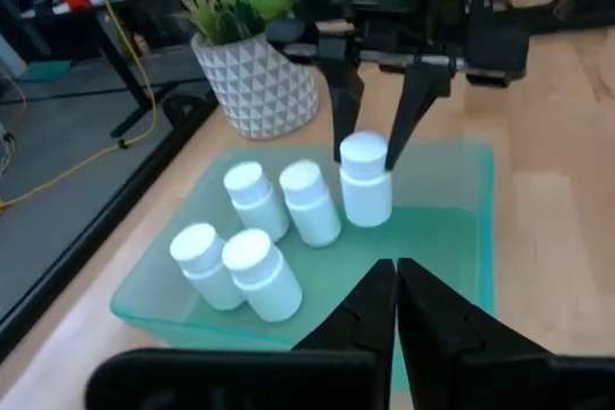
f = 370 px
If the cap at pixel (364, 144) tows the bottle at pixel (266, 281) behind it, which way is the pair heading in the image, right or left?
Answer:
right
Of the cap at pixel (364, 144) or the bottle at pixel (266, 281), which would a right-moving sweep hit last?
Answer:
the cap
